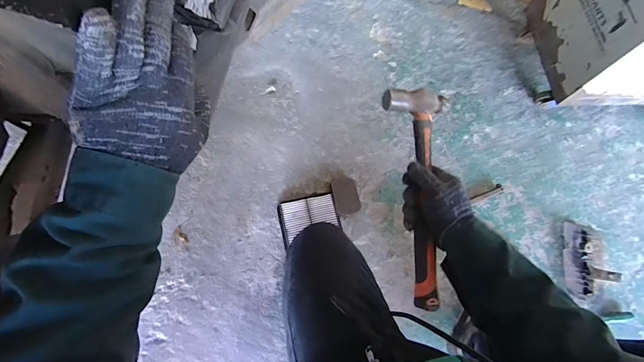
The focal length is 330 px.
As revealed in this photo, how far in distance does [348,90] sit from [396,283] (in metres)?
0.609

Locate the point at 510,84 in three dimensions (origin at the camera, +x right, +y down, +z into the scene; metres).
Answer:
(0.620, -0.318, 1.114)

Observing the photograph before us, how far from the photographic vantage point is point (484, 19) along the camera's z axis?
4.027ft

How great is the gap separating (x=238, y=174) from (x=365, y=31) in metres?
0.668

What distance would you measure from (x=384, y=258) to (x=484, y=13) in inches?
38.77

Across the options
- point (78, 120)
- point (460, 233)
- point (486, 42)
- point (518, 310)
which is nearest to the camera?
point (78, 120)

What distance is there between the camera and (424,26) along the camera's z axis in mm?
1175

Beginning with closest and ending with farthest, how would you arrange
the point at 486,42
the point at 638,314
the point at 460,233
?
1. the point at 460,233
2. the point at 638,314
3. the point at 486,42

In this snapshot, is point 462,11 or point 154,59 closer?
point 154,59

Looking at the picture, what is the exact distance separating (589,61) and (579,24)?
0.108 metres

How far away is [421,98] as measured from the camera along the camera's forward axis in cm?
52.8

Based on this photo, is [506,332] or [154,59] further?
[506,332]

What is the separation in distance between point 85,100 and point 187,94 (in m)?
0.074

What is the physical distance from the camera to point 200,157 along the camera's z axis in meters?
0.938

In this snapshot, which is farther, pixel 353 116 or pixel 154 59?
pixel 353 116

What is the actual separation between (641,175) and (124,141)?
1.375 metres

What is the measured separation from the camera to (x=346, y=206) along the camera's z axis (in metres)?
0.935

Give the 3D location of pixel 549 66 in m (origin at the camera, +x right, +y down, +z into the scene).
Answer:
(0.680, -0.344, 1.014)

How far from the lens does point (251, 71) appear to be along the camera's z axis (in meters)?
1.055

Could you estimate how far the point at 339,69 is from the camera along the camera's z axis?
1092mm

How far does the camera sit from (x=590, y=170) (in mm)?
1045

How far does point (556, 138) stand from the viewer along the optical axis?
105.6 centimetres

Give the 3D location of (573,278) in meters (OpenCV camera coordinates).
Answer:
(0.677, 0.263, 0.913)
